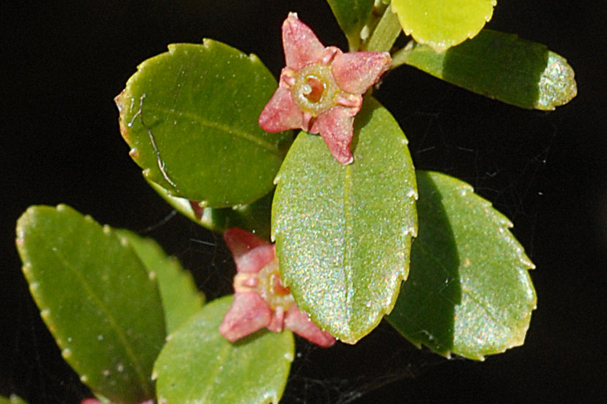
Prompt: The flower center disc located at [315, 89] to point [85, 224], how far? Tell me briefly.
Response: Around 1.0 inches.

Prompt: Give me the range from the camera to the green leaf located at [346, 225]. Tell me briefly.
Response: Close to 2.7 inches.

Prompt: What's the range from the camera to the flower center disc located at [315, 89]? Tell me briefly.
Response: 2.8 inches, roughly.

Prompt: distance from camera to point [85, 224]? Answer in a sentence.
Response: It's roughly 3.5 inches from the lens.

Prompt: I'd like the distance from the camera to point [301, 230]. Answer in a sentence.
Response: It's roughly 2.8 inches from the lens.

